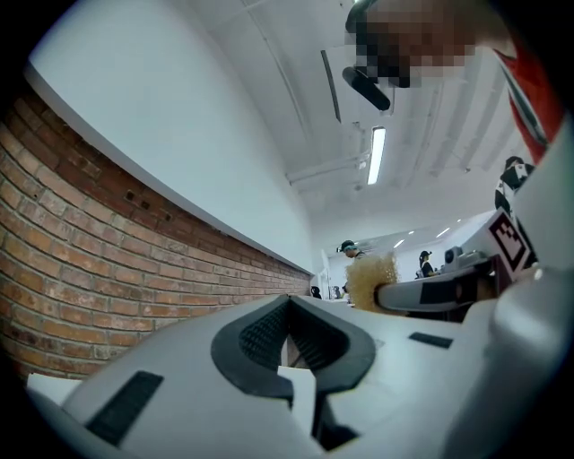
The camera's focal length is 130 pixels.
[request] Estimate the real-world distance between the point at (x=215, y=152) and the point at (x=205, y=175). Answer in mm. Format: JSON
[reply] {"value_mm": 195}
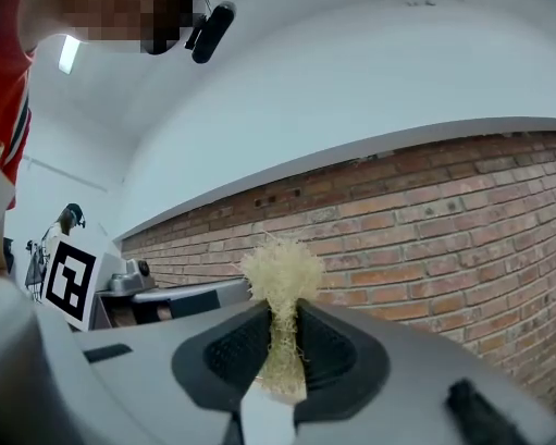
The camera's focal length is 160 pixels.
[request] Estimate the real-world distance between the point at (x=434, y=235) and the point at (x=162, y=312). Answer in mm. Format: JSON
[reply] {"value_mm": 655}
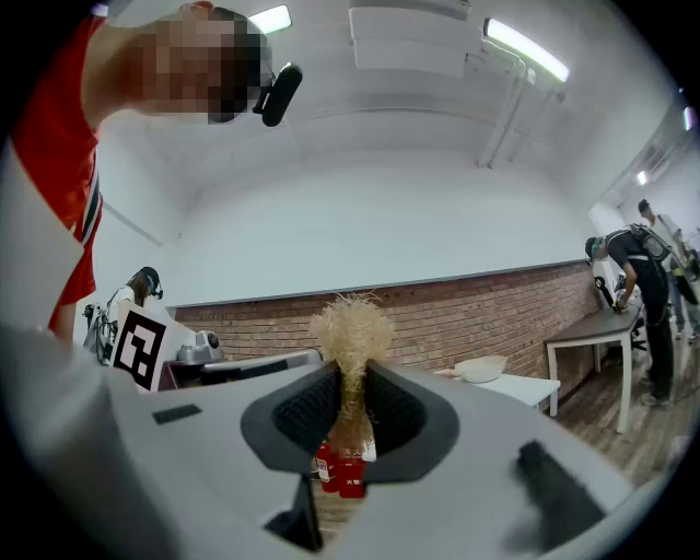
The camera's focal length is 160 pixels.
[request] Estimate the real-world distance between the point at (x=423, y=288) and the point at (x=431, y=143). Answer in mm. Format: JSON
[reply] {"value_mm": 1886}
